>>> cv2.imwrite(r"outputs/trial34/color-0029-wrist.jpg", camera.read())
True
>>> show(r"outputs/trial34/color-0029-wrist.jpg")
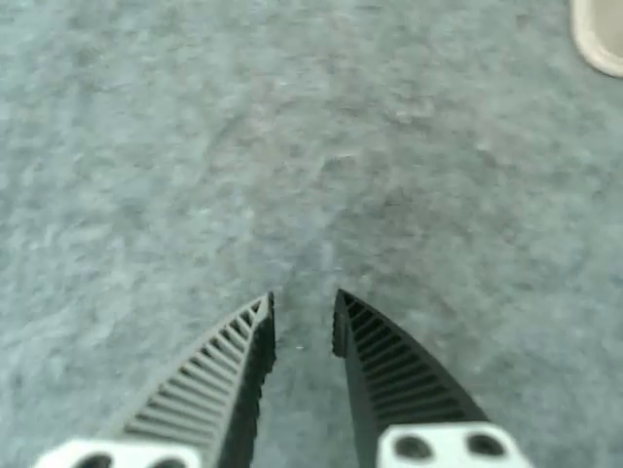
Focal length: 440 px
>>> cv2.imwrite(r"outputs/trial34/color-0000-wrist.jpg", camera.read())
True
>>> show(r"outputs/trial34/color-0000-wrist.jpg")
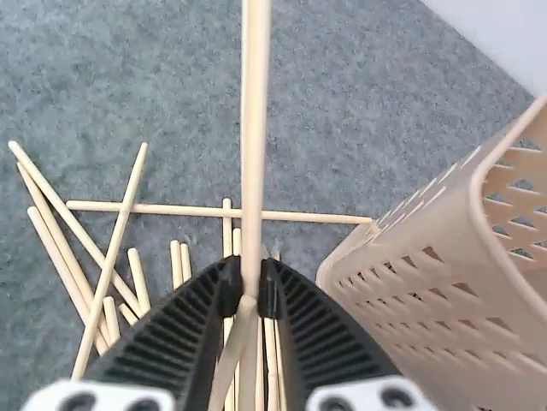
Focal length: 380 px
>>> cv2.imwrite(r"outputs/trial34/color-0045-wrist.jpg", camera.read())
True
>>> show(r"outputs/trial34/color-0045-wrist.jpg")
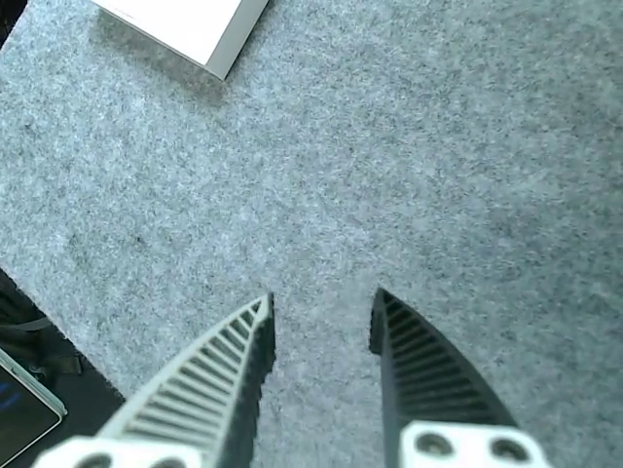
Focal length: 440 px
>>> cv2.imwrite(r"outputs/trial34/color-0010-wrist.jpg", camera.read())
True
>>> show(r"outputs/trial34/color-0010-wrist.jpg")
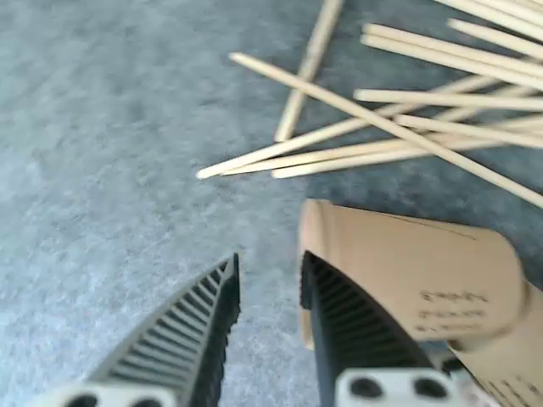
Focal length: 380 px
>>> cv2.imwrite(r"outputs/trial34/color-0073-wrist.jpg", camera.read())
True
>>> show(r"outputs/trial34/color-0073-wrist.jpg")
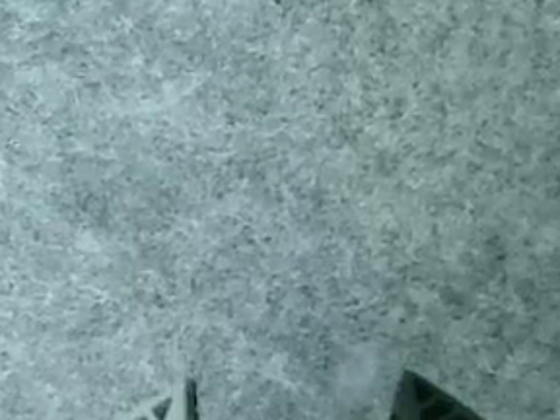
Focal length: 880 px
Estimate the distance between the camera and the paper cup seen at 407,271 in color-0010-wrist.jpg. I'd estimate 170 mm.
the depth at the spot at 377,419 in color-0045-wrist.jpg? I'd say 215 mm.
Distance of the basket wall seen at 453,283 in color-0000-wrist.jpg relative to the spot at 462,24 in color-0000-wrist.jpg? Around 304 mm.
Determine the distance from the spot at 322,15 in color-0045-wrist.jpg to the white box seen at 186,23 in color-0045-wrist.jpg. The distance is about 70 mm.
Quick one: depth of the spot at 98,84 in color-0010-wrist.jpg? Depth: 224 mm.
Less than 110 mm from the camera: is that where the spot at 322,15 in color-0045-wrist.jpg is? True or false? false
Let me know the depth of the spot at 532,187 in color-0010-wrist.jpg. Looks like 210 mm.
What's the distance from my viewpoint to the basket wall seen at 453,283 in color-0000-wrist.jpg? The basket wall seen at 453,283 in color-0000-wrist.jpg sits about 132 mm away.
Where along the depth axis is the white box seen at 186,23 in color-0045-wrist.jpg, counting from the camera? That's 227 mm.
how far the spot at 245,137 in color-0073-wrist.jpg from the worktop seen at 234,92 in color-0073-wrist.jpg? I'd say 8 mm.
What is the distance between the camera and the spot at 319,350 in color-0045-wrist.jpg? The depth is 224 mm.
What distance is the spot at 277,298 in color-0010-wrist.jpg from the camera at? 241 mm, roughly.
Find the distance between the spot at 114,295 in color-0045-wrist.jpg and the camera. The spot at 114,295 in color-0045-wrist.jpg sits about 258 mm away.
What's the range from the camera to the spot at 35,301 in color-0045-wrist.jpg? The depth is 273 mm.
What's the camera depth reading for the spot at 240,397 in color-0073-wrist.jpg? Roughly 163 mm from the viewpoint.
